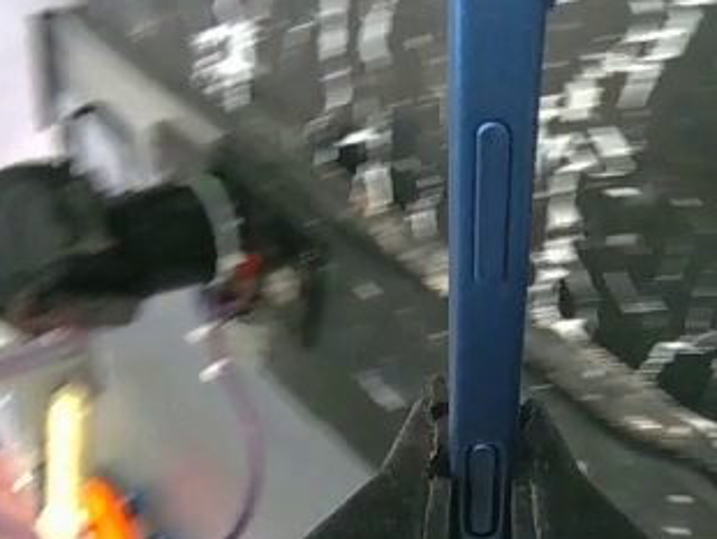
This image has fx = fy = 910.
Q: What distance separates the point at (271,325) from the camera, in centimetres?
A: 55.4 cm
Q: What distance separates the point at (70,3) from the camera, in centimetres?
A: 72.1 cm
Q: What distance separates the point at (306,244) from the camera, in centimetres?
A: 50.0 cm
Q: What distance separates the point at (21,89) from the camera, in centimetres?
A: 78.3 cm
